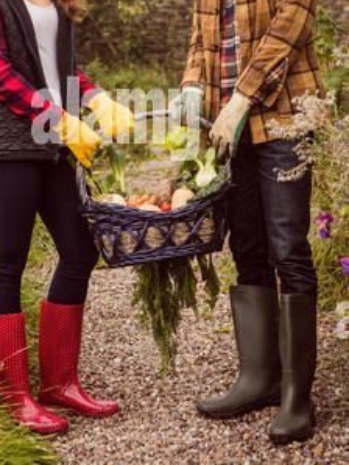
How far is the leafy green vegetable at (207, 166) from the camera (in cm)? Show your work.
Endpoints: (207, 149), (207, 186)
Real span ≈ 12.5 cm
Span in the image = 186 − 149 = 37 px
Focal length ≈ 710 px
Depth = focal length × real span ÷ span in the image = 710 × 12.5 ÷ 37 = 239.9 cm
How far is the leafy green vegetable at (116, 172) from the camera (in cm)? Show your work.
Endpoints: (112, 142), (125, 195)
Real span ≈ 19.7 cm
Span in the image = √((125 − 112)² + (195 − 142)²) = 55 px
Depth = focal length × real span ÷ span in the image = 710 × 19.7 ÷ 55 = 254.3 cm
